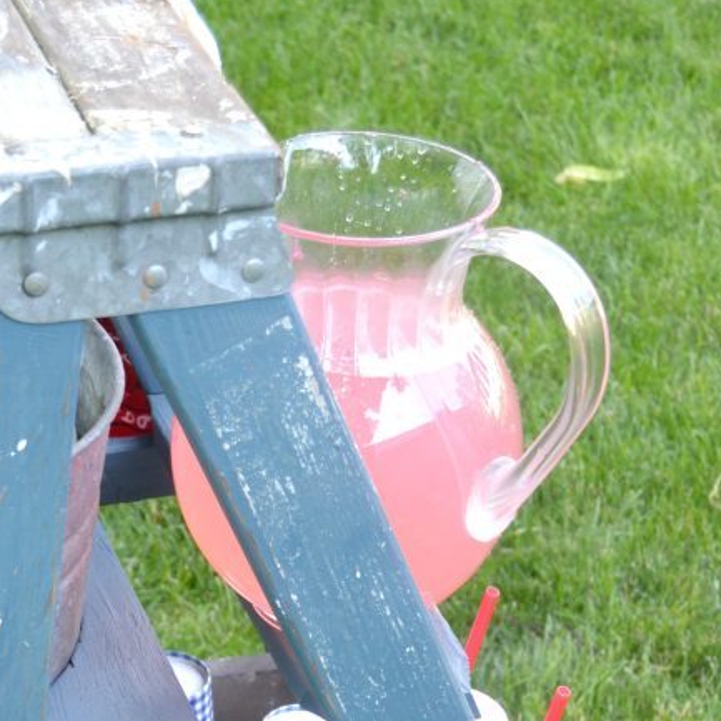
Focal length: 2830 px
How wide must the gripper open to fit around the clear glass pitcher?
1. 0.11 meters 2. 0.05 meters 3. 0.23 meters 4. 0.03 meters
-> 3.
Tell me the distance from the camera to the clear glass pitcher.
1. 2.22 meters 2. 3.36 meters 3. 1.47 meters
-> 3.
